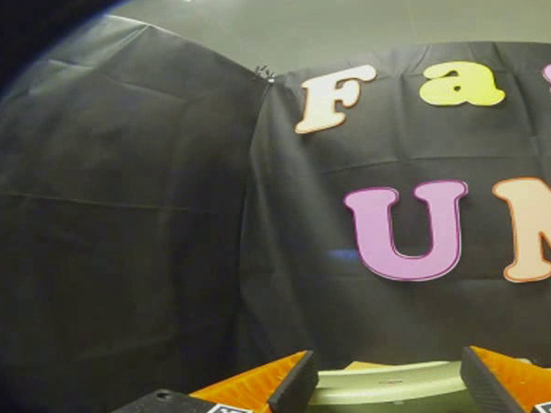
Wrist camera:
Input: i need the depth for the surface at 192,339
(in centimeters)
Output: Roughly 73.7 centimeters.
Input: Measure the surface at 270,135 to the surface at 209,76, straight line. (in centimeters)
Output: I'd say 35.2 centimeters.
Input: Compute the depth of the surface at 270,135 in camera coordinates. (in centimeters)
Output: Depth: 102.8 centimeters.
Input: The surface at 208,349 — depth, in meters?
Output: Estimated at 0.761 meters.
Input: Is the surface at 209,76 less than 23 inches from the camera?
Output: No
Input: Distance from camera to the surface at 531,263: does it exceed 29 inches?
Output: No
